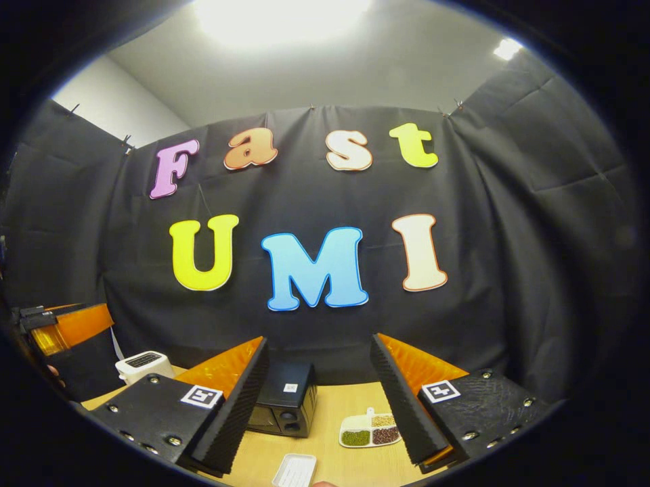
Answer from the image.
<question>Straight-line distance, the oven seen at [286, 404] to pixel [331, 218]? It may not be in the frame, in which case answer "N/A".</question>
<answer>62.8 cm</answer>
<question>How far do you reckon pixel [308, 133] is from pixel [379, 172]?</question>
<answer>Roughly 35.6 cm in a straight line.</answer>
